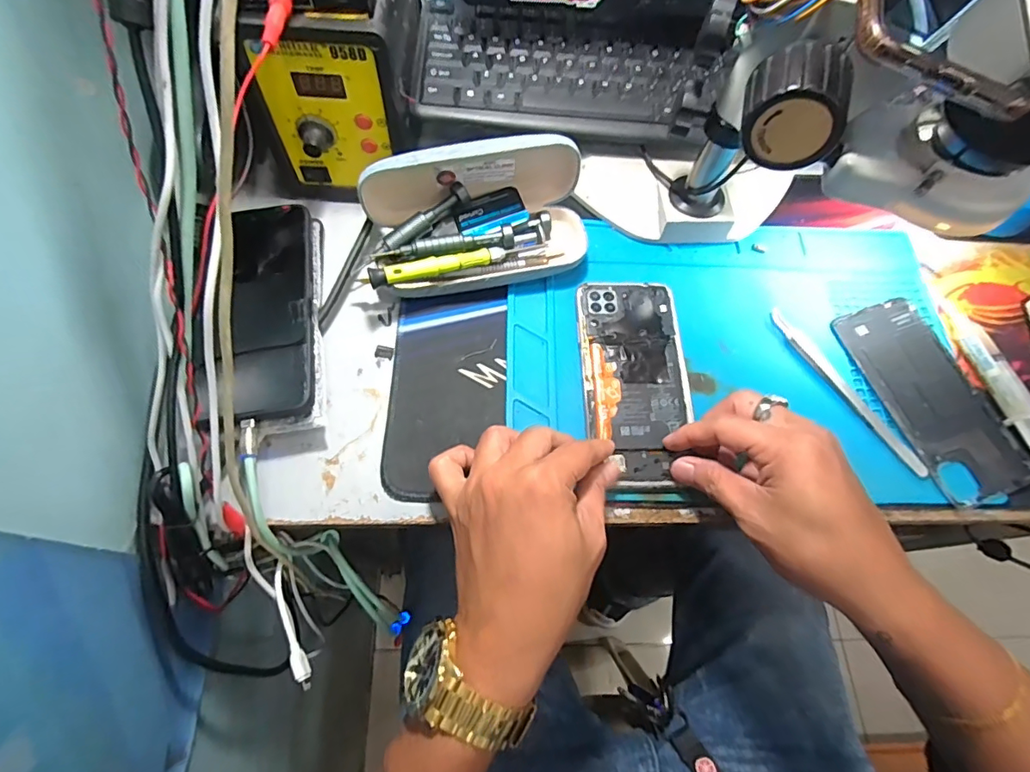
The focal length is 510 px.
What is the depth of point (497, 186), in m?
0.33
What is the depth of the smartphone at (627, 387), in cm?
36.0
